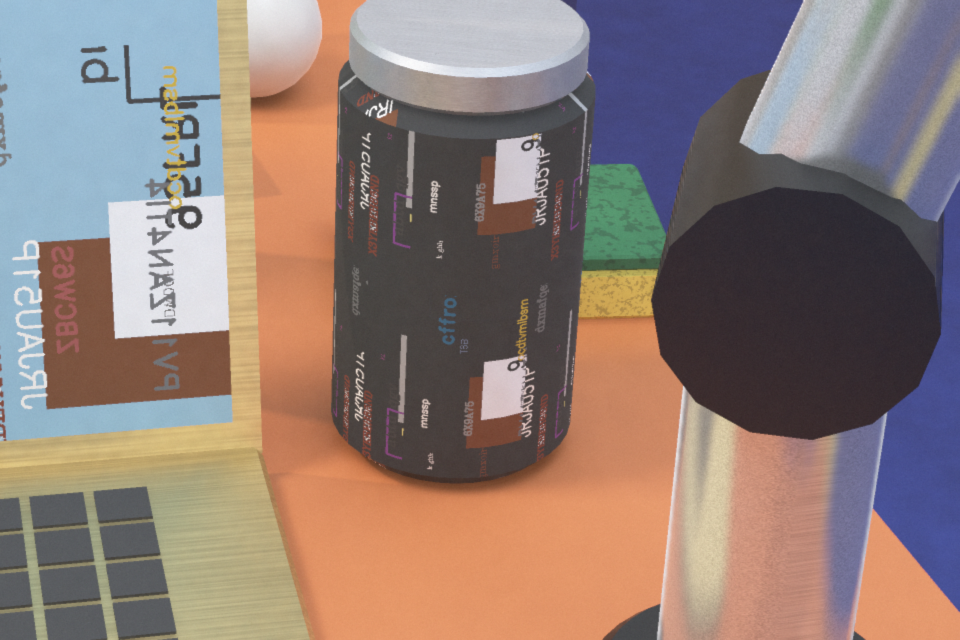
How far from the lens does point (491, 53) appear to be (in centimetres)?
71.6

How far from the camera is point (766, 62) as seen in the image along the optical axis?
306.3cm

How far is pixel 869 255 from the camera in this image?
539 mm

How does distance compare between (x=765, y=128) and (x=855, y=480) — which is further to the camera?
(x=855, y=480)

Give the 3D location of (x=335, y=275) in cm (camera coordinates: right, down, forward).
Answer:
(-4.5, -1.4, 77.1)

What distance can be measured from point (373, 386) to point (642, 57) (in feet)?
7.651

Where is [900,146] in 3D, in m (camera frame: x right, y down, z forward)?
(0.091, -0.038, 0.537)

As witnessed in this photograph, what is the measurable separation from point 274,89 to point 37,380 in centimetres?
28.7

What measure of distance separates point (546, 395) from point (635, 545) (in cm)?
5.5

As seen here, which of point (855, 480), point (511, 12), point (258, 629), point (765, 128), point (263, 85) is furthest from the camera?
point (263, 85)

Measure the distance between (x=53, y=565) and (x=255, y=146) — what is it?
307 mm

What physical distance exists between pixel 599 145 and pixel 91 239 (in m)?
2.118

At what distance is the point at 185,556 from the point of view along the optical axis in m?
0.717

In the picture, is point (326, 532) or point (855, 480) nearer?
point (855, 480)

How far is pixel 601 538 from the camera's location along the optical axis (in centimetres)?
75.6

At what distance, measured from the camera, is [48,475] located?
2.461 feet

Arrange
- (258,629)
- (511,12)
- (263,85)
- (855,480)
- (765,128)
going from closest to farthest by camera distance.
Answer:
(765,128) → (855,480) → (258,629) → (511,12) → (263,85)

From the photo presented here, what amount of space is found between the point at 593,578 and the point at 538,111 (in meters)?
0.140

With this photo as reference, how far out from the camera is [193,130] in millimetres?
737

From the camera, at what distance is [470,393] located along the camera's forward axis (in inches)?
29.74

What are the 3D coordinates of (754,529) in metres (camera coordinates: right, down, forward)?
(0.066, 0.050, 0.591)

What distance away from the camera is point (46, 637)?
681 millimetres

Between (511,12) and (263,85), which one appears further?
(263,85)
